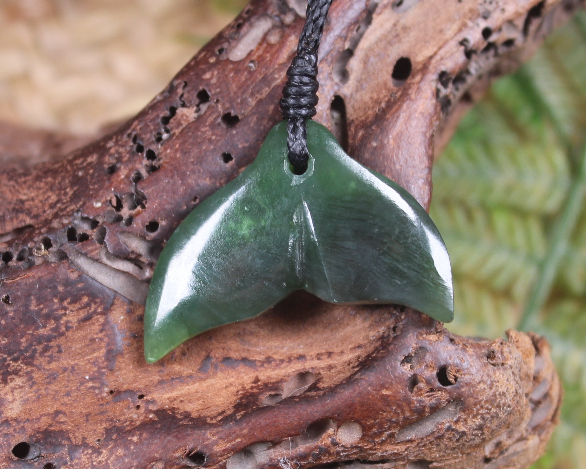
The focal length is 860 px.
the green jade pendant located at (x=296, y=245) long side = 4 cm
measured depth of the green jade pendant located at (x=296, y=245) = 11 cm
